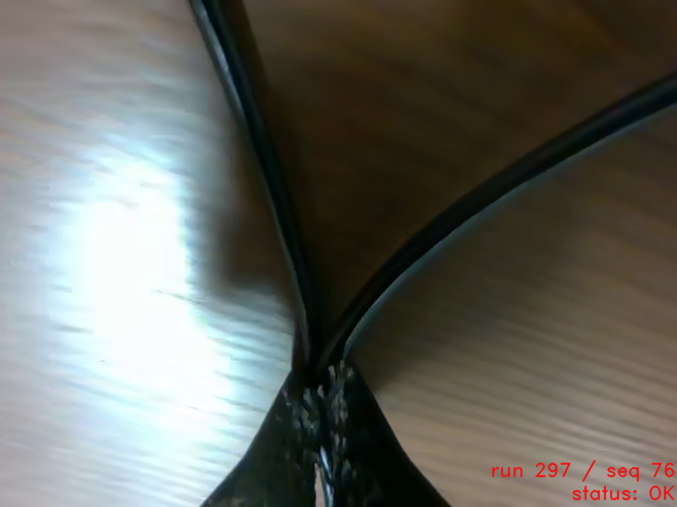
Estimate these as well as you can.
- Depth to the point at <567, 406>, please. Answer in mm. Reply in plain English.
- 106 mm or so.
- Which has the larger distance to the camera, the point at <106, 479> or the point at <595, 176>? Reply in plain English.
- The more distant is the point at <106, 479>.
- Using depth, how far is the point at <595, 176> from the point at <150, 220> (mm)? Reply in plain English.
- It's about 79 mm.
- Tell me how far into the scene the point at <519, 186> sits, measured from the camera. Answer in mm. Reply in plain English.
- Roughly 82 mm from the viewpoint.
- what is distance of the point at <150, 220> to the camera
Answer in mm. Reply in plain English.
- It's about 80 mm away.
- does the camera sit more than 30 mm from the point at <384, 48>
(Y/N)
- Y
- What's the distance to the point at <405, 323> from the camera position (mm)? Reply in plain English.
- About 92 mm from the camera.
